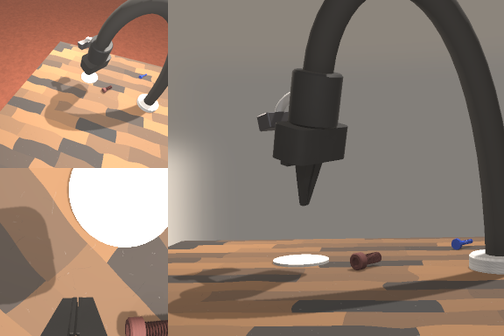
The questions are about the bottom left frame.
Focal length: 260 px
[request] From this vantage point, how far off is the bolt near (152,330)? Use a full sentence.
[reply] As far as I can tell, the bolt near (152,330) is 8.1 in from the camera.
[request] How far into the scene is the coaster near (123,191), counting from the camera? Use a full sentence.
[reply] The range from the camera to the coaster near (123,191) is 7.8 in.
[request] How long would a straight line from the coaster near (123,191) to the bolt near (152,330) be? Use a full sentence.
[reply] The bolt near (152,330) lies at a distance from the coaster near (123,191) of about 4.5 in.
[request] What distance separates the point at (20,283) from the camera? Tell me briefly.
[reply] The point at (20,283) is at a depth of 8.3 in.
[request] Looking at this photo, what's the depth of the point at (113,240)? Use a full sentence.
[reply] The distance between the lens and the point at (113,240) is 8.1 in.
[request] What is the distance between the point at (45,212) and the point at (36,215), measured point to point? Use a full sentence.
[reply] The distance separating the point at (45,212) and the point at (36,215) is roughly 0.3 in.
